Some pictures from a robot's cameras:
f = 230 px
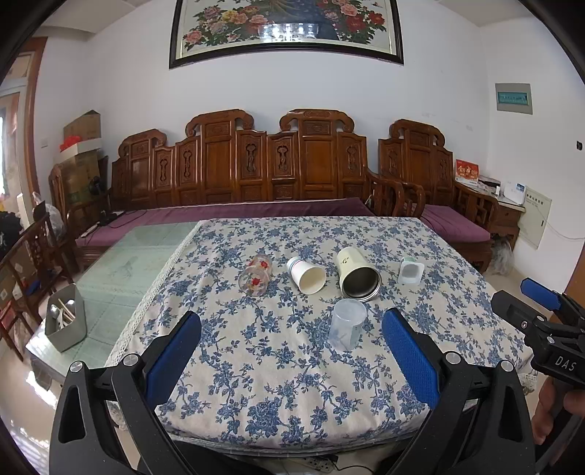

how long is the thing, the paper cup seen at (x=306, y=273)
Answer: 9.4 cm
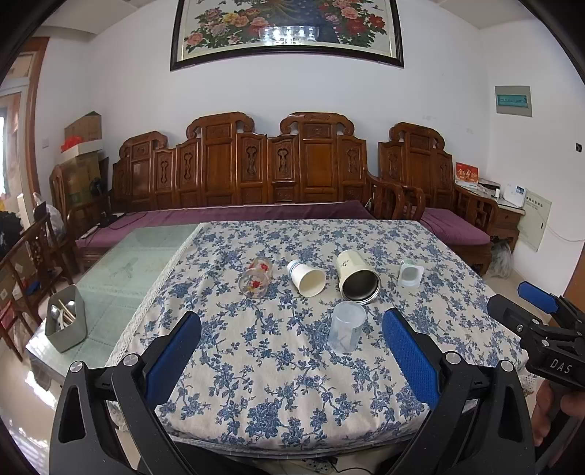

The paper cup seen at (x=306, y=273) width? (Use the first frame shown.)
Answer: 6.4 cm
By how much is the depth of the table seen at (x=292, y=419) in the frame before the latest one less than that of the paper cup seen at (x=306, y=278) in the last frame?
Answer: 23.5 cm
